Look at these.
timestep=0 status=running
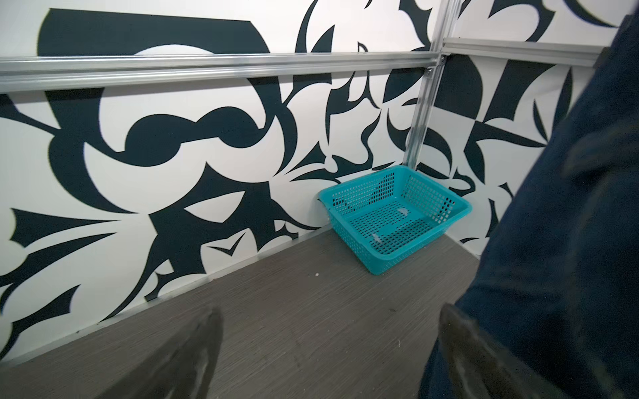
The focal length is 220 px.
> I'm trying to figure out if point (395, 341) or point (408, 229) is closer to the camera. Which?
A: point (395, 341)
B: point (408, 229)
A
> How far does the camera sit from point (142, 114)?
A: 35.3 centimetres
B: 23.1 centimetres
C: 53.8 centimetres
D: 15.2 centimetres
A
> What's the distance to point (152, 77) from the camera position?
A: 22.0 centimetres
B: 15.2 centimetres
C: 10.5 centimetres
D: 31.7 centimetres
D
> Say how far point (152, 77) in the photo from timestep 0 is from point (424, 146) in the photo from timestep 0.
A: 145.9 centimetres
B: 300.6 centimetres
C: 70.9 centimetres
C
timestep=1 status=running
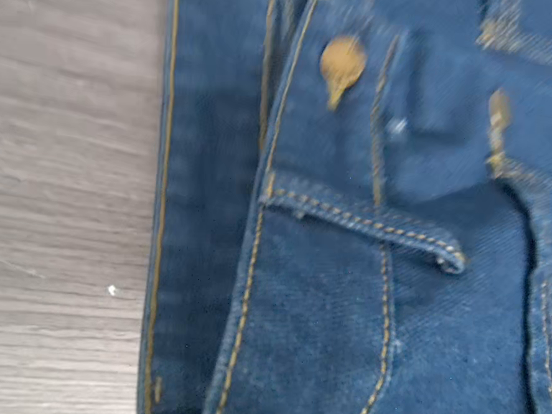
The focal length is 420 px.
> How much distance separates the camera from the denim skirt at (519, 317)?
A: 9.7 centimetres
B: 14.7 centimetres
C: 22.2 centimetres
B
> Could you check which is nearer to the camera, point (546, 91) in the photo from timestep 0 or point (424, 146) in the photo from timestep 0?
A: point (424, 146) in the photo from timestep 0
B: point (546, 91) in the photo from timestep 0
B
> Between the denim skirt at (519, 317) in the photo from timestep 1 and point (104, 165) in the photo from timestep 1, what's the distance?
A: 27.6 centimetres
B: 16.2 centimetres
B
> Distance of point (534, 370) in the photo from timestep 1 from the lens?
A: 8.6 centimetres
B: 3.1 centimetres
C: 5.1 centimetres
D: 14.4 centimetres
D
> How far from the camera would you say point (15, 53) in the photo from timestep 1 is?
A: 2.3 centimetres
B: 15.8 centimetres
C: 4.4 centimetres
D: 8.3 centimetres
B
